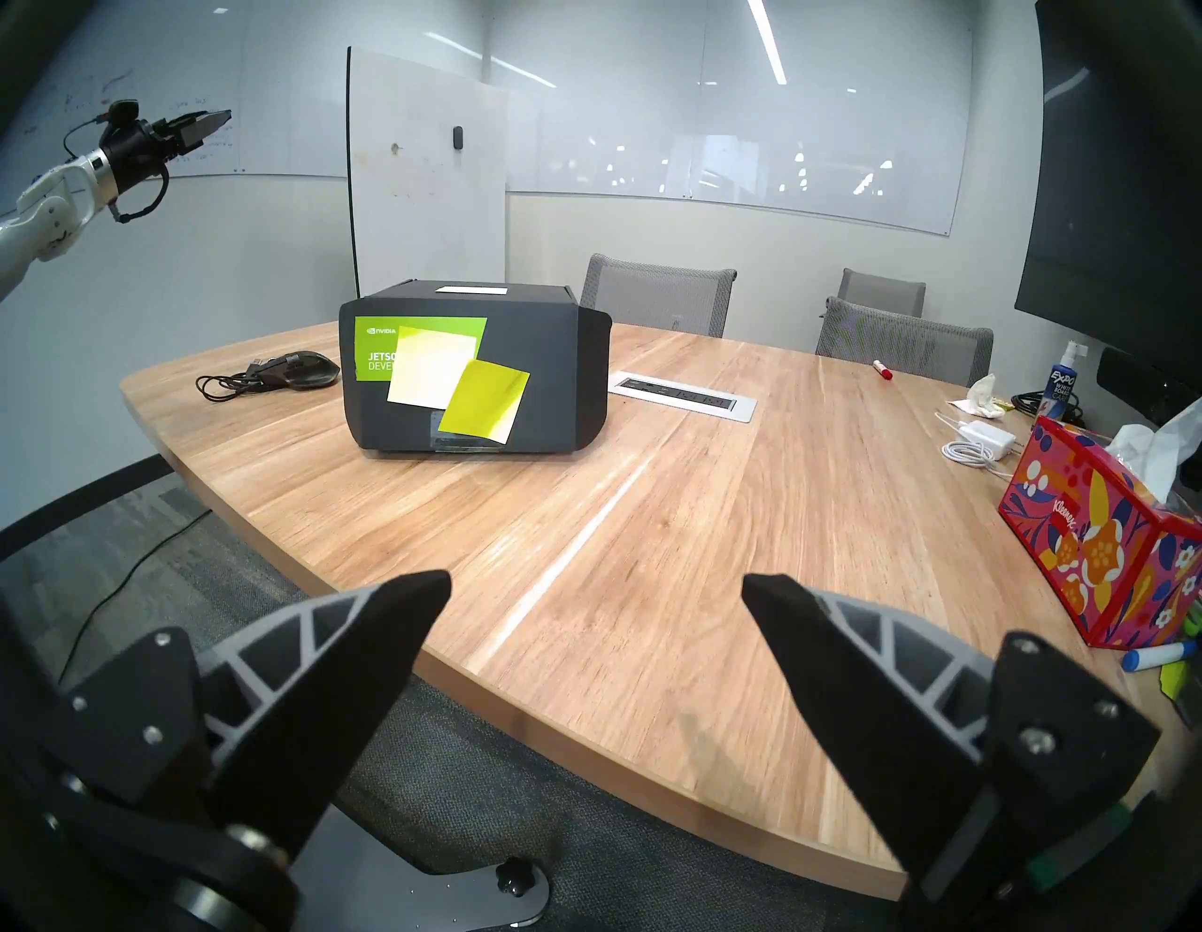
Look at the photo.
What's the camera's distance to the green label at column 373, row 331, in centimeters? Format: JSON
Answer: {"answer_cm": 43.6}
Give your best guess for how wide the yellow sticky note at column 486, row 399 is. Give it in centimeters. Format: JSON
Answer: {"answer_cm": 6.5}
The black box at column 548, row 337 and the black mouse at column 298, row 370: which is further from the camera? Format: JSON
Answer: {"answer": "black mouse"}
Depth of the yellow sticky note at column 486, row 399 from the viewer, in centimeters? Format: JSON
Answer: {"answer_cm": 45.4}
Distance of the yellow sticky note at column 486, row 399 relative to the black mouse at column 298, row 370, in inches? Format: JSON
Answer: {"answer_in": 14.8}
